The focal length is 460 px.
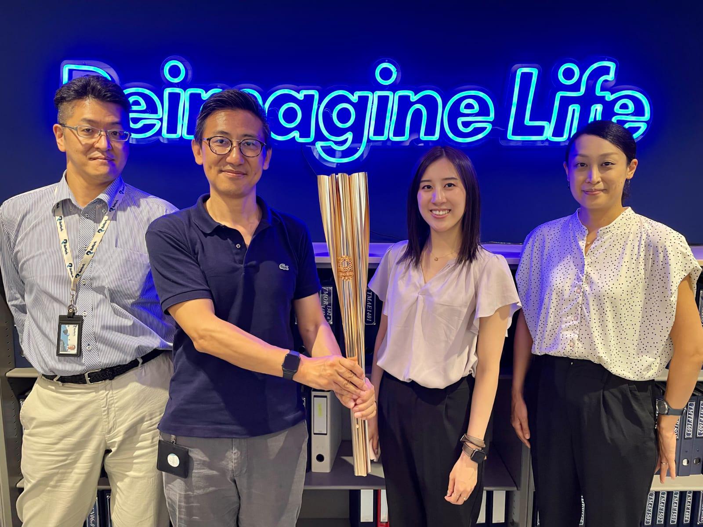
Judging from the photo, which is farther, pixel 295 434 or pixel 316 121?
pixel 316 121

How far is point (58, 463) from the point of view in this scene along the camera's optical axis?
157 centimetres

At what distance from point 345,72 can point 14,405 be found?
2.21 meters

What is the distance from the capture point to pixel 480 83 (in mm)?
2457

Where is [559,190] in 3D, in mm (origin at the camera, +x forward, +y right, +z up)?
(2527, 1133, 396)

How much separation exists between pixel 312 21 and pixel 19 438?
7.96 ft

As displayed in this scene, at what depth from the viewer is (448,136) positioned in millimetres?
2447

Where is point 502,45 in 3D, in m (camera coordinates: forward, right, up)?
(2.42, 0.79, 1.14)

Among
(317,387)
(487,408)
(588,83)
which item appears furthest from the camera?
(588,83)

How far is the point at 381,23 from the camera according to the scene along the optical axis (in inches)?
94.8

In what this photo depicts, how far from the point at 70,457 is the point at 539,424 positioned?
1628mm

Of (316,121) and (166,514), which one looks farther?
(316,121)

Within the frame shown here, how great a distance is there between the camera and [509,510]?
2148 mm

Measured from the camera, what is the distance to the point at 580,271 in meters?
1.60

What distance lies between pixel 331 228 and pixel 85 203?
0.93 metres

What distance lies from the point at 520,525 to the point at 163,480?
1.53 meters

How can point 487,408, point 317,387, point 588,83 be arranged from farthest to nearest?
point 588,83, point 487,408, point 317,387

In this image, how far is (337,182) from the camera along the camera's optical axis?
130 cm

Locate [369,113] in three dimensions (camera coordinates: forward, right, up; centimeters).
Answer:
(241, 9, 78)

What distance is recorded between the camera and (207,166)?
1.33 m

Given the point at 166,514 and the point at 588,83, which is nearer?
the point at 166,514

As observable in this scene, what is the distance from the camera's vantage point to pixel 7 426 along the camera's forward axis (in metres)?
1.99

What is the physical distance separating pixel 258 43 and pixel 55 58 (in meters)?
1.05
